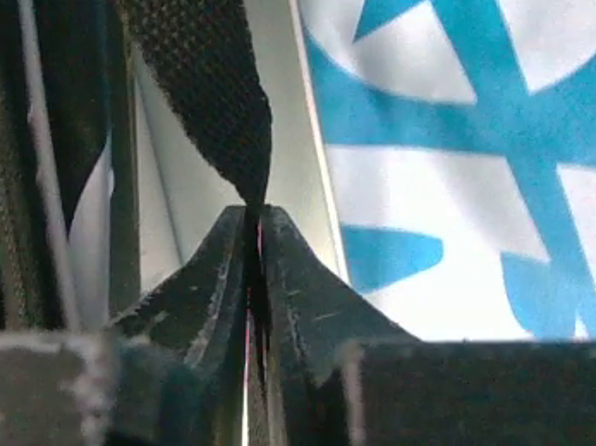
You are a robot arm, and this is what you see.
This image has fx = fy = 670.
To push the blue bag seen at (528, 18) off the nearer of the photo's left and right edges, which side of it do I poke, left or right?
Left.
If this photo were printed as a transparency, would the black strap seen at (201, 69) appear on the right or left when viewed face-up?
Left.
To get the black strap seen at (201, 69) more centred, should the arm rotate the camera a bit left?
Yes.
